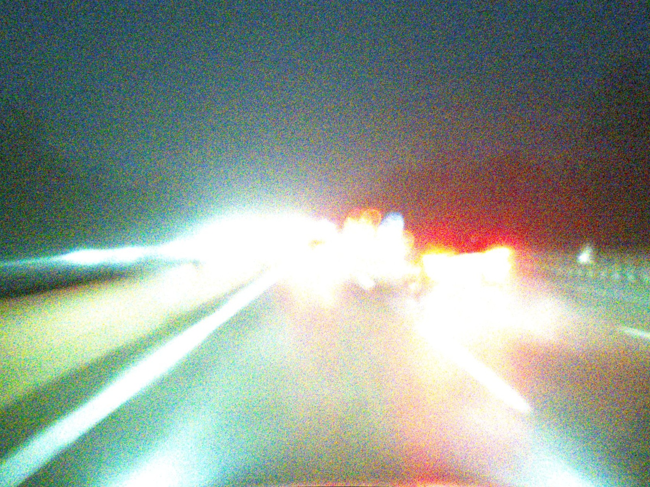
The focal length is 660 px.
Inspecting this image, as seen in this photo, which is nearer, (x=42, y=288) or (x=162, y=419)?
(x=162, y=419)

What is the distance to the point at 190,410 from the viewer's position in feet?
20.0

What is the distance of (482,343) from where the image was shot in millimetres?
10353

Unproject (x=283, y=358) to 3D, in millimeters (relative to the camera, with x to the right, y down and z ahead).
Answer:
(-545, 1447, 8675)

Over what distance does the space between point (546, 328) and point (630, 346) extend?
205cm

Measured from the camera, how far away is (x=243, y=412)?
19.8 feet

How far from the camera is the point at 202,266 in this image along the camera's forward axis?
1775cm

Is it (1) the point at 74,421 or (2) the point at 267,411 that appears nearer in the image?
(1) the point at 74,421

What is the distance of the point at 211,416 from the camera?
5.93 metres

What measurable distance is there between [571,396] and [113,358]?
5795 millimetres

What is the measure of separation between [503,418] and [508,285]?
7425 millimetres

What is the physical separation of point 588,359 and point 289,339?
4.44 m

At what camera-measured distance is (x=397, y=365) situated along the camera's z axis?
8256mm

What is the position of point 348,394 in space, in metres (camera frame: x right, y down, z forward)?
(0.24, 1.48, 6.76)

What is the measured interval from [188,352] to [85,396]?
9.42 feet

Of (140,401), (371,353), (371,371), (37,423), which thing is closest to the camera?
(37,423)

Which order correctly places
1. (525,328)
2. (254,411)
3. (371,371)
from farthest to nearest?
(525,328) → (371,371) → (254,411)

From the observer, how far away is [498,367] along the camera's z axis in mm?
8151

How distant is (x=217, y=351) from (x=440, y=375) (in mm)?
3291

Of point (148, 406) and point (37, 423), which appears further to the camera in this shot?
point (148, 406)

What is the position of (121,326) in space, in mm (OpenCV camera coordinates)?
(-3086, 1199, 10019)

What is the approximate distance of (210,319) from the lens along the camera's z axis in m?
12.9

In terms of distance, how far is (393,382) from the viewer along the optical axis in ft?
24.0
